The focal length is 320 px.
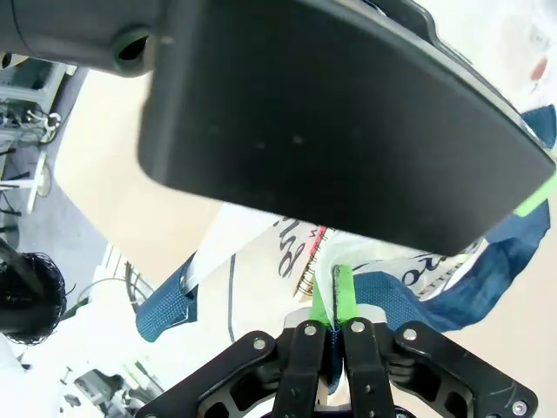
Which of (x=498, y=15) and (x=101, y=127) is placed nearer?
(x=498, y=15)

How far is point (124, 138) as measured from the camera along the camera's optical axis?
380 mm

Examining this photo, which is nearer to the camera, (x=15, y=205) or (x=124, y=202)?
(x=124, y=202)

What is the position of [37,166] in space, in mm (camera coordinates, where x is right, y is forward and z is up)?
(-1285, 1313, 258)

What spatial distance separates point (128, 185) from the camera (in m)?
0.384

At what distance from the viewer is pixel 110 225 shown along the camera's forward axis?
0.396m

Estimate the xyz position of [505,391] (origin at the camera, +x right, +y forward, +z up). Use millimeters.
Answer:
(63, 62, -49)

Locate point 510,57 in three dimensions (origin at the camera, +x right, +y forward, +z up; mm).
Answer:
(277, 269, 190)

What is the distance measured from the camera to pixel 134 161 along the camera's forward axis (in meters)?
0.379

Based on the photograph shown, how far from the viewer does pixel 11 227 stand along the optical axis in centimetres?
138.5

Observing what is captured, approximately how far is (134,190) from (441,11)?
1.467ft

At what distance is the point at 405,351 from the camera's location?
0.090 metres

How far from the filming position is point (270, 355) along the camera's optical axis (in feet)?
0.305

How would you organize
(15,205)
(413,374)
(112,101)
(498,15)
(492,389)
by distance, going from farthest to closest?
(15,205) > (112,101) > (498,15) > (413,374) > (492,389)

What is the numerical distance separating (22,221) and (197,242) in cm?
175.7

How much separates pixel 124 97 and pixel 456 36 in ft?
1.417

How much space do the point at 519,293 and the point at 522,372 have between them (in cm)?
13.2

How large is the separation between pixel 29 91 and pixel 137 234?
1.337m

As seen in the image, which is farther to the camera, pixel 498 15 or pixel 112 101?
pixel 112 101

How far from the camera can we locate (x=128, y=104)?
1.229 feet

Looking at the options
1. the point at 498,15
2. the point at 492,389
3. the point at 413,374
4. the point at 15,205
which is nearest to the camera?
the point at 492,389

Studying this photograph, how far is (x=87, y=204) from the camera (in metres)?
0.405

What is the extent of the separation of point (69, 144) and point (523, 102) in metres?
0.628
